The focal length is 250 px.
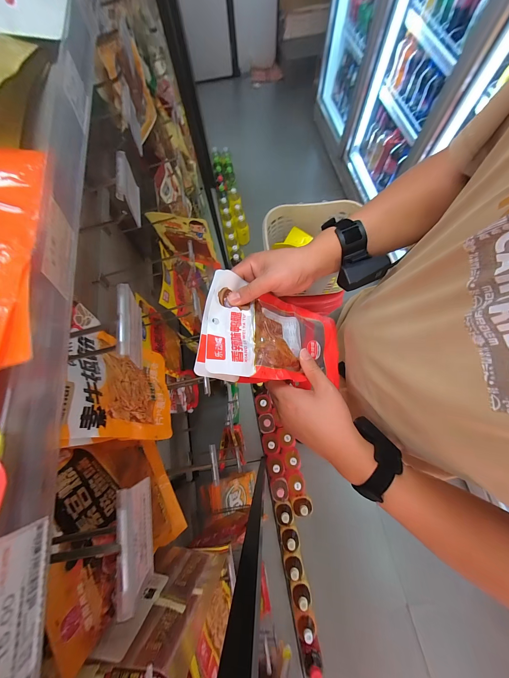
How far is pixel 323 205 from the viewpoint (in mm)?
917

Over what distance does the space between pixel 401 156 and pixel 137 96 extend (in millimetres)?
1396

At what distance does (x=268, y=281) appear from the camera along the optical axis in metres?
0.335

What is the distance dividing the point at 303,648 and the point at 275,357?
1189 mm

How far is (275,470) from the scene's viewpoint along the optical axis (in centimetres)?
104.6

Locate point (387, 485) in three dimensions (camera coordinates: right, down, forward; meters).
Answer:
(0.156, 0.172, 0.291)

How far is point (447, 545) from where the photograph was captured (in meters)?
0.271

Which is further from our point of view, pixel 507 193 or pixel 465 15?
pixel 465 15

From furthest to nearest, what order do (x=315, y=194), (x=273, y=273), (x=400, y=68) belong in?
(x=315, y=194)
(x=400, y=68)
(x=273, y=273)

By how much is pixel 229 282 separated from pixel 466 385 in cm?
28.2

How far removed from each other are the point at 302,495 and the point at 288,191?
2.183 metres

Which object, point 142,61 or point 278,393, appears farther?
point 142,61

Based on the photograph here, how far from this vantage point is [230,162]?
163.0cm

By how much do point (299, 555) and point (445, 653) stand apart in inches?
33.25

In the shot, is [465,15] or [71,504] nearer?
[71,504]

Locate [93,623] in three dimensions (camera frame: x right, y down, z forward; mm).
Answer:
(-135, 239, 208)

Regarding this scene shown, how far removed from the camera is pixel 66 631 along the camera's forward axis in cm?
18.4

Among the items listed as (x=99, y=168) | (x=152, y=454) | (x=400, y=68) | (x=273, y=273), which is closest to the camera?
(x=273, y=273)

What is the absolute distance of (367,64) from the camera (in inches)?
55.54

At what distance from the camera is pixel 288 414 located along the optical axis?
1.119ft

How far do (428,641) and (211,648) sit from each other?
1.353 metres

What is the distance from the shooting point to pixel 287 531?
3.291 ft

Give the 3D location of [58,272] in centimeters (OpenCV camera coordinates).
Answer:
(-11.7, -4.0, 14.8)
